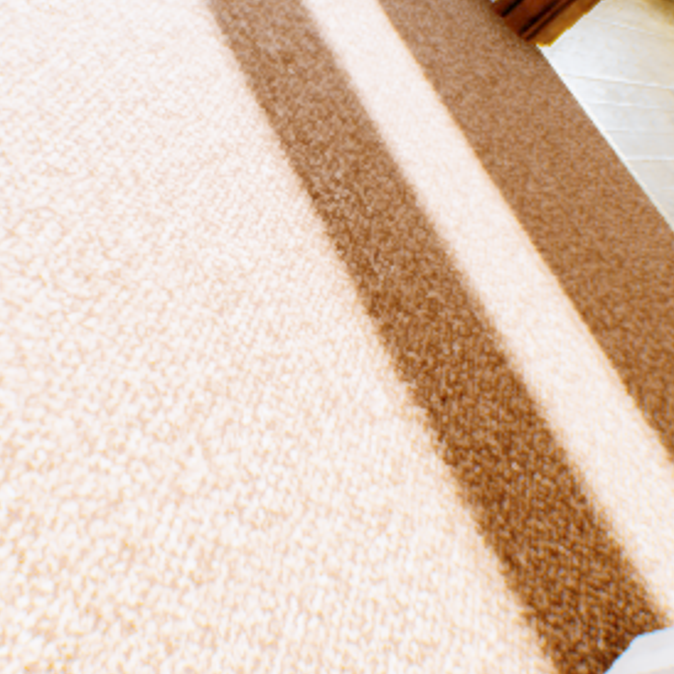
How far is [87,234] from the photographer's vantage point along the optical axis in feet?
4.36

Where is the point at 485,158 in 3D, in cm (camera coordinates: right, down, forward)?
(46, -57, 247)

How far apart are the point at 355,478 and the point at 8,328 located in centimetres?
67

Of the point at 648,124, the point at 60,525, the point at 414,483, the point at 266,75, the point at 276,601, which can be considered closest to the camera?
the point at 60,525

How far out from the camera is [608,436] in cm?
212

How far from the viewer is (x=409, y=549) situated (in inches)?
59.1

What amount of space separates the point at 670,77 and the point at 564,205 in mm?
2393

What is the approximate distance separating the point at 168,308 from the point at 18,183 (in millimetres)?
339

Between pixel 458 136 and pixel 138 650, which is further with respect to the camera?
pixel 458 136

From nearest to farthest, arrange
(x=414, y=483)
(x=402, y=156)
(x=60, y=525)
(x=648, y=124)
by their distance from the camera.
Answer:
(x=60, y=525) → (x=414, y=483) → (x=402, y=156) → (x=648, y=124)

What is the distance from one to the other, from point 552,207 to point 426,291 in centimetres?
89

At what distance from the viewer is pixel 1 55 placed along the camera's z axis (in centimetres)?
137

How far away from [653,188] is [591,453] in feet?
5.56

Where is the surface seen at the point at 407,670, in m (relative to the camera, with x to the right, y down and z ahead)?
(0.10, 0.50, 1.38)

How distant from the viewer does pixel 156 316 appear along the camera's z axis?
4.44ft

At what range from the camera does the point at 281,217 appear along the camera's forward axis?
1692 millimetres

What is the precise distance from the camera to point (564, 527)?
182cm

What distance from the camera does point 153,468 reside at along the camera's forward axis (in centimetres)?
123

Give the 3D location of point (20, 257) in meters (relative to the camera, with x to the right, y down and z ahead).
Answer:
(-0.51, -0.13, 1.22)

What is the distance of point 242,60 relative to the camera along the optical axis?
188 cm

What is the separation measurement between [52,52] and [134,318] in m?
0.60

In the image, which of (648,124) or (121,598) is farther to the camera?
(648,124)

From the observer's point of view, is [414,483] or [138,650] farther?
[414,483]
